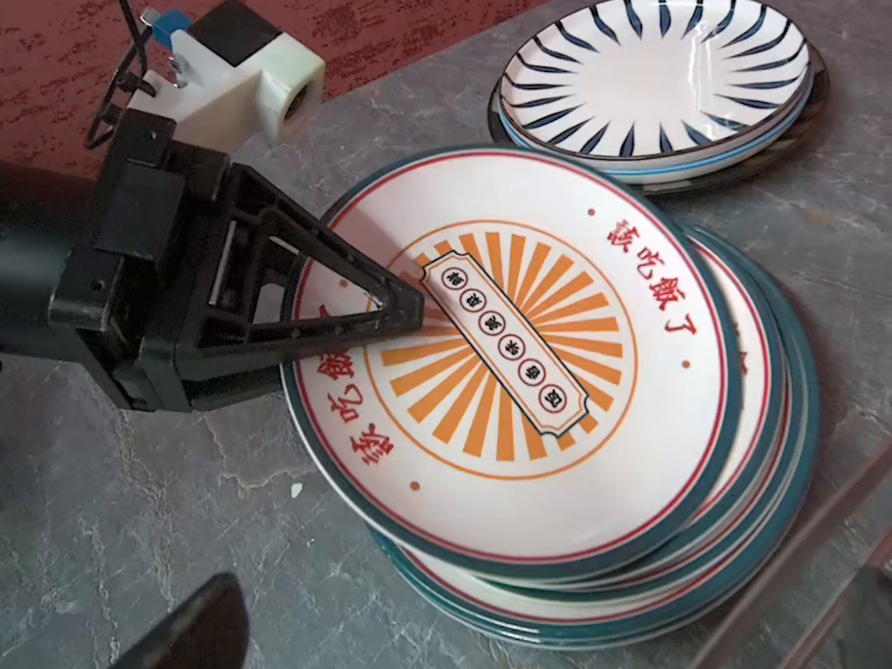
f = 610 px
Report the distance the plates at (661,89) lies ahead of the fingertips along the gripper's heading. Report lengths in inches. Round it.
roughly 14 inches
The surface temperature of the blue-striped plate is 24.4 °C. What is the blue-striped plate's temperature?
The blue-striped plate's surface temperature is 24.4 °C.
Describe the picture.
A black robotic gripper reaches over a stack of white plates with green rims and orange ray designs, with another stack of blue-striped plates behind it on a grey marbled surface.
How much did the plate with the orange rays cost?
Can't tell from the photo.
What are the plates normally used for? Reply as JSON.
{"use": "serving food"}
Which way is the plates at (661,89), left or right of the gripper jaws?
right
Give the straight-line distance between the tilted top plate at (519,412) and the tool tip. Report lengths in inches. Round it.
roughly 5 inches
